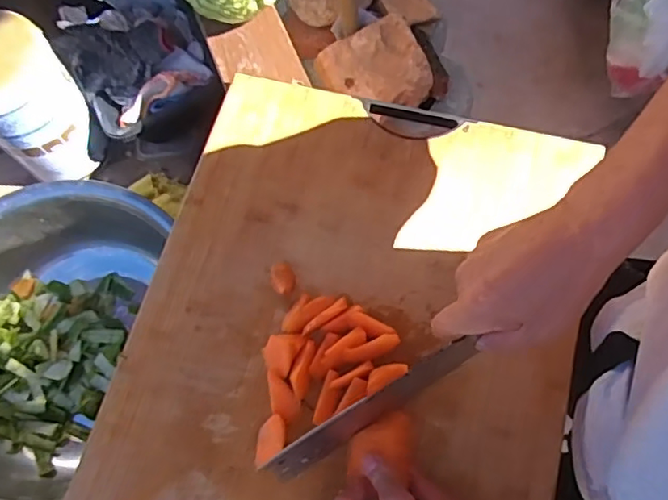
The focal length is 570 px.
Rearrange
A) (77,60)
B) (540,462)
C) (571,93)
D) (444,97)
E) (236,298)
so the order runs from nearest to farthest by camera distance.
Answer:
1. (540,462)
2. (236,298)
3. (77,60)
4. (444,97)
5. (571,93)

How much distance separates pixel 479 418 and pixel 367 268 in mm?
152

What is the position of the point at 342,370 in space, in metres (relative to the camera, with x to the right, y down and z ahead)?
(0.007, 0.095, 0.448)

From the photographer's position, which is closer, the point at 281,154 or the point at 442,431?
the point at 442,431

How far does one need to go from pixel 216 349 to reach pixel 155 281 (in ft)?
0.272

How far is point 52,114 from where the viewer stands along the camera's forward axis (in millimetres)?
685

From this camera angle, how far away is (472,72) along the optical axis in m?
1.427

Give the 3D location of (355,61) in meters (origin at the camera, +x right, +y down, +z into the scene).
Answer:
(0.036, -0.318, 0.979)

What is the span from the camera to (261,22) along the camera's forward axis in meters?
0.615

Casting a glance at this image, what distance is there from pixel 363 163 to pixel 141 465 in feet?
1.026

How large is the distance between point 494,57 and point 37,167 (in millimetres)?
1113

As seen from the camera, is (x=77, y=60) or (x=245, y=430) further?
(x=77, y=60)

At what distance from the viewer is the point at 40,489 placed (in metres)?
0.572

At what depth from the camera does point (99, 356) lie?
26.52 inches

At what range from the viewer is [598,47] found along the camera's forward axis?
4.604 ft

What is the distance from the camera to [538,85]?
4.582 feet

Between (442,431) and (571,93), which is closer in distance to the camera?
(442,431)

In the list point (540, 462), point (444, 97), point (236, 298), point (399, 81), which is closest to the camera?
point (540, 462)

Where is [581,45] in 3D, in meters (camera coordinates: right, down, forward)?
(0.613, -0.507, 1.415)

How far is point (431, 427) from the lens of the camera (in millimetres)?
437

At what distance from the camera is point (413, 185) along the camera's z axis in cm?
50.4

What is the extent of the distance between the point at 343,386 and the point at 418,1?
0.870 m

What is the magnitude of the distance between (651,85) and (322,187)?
996 mm
